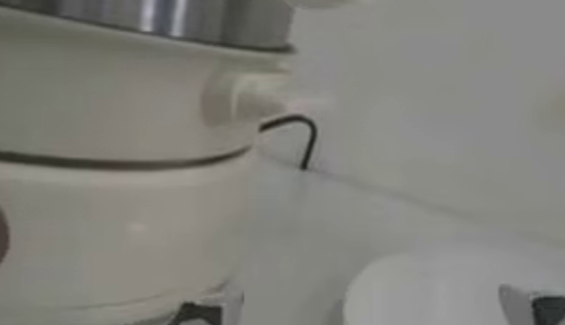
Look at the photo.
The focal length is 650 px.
Q1. Not the pixel distance, the real one: how far is the spot at column 428, row 253 from the spot at column 506, row 253? In millimetres, please. Digits only.
A1. 155

Q2. distance camera the spot at column 477, row 201
In millimetres, please. Digits only.
A2. 666

Q3. distance camera the spot at column 239, row 123
In millimetres, please. Digits only.
A3. 330

Q4. Looking at this photo, what's the depth of the spot at column 506, row 253? In millimetres, please. Digits only.
A4. 576

Q5. Please tell me the depth of the spot at column 146, row 231 as seen from the camera. In millimetres, please. Digits only.
A5. 309

Q6. Tell me how far into the scene the spot at column 345, row 233 sits, measured from the camera. In millimetres, please. Digits only.
A6. 544

Q7. distance camera the spot at column 154, row 93
In millimetres, please. Digits only.
A7. 289

